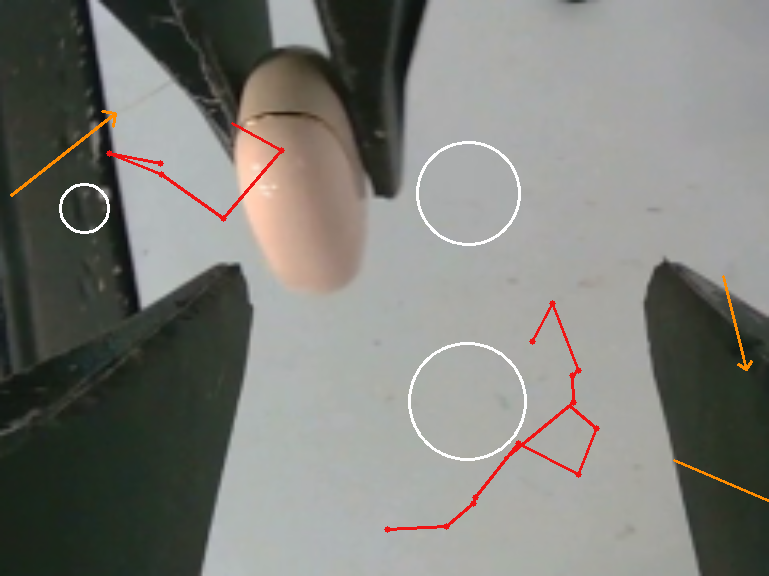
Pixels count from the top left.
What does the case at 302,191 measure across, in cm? 2.5
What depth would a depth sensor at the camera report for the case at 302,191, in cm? 16.8
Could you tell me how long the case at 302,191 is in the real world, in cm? 5.4
